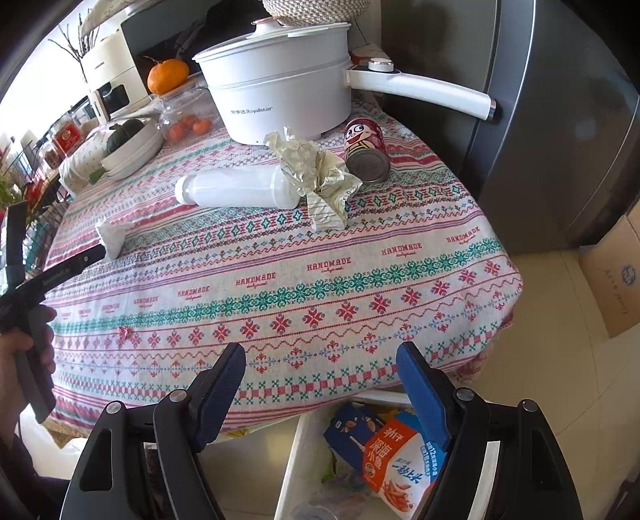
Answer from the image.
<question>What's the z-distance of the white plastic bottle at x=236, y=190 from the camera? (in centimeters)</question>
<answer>24 centimeters</answer>
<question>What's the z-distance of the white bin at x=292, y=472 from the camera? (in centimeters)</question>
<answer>18 centimeters</answer>
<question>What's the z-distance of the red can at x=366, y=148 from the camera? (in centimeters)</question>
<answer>23 centimeters</answer>
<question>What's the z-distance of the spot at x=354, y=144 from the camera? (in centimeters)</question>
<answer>24 centimeters</answer>
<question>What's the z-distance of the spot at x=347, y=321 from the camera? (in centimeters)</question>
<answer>20 centimeters</answer>
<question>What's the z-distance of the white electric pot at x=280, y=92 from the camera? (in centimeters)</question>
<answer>24 centimeters</answer>
